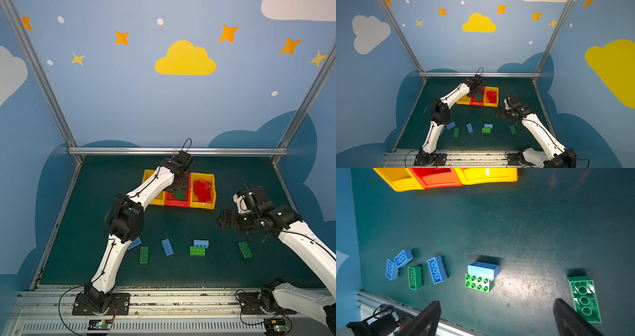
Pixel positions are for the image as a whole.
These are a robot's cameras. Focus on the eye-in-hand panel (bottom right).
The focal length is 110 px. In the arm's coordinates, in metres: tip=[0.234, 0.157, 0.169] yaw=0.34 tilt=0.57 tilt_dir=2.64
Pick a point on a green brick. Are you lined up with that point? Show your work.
Green brick: pixel (584, 299)
Spot straight below the gripper: (520, 264)
Error right in the image ≈ 0.104 m
Error up in the image ≈ -0.040 m
Image right, in the arm's axes = (cos(yaw), sin(yaw)) = (cos(0.34), sin(0.34)) = (0.943, 0.333)
Image up, in the arm's axes = (-sin(yaw), cos(yaw)) = (-0.333, 0.943)
Move = error right × image right + error up × image up = 0.104 × (0.943, 0.333) + (-0.040) × (-0.333, 0.943) = (0.111, -0.003) m
New position = tip + move = (0.234, 0.157) + (0.111, -0.003) = (0.345, 0.154) m
Distance to move = √(0.111² + (-0.003)²) = 0.111 m
Lined up (within 0.02 m)? 0.111 ≥ 0.02, so no
